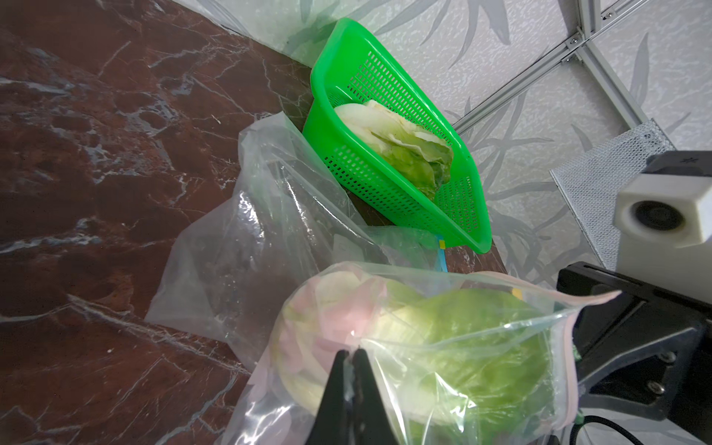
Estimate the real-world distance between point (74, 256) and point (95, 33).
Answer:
20.2 centimeters
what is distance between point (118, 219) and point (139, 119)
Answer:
9.5 centimeters
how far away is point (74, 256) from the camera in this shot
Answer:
17.0 centimeters
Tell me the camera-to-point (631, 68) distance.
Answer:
57.6 centimeters
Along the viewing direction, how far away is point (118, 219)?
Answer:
19.2 centimeters
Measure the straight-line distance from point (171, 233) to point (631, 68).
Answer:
94.1 centimeters
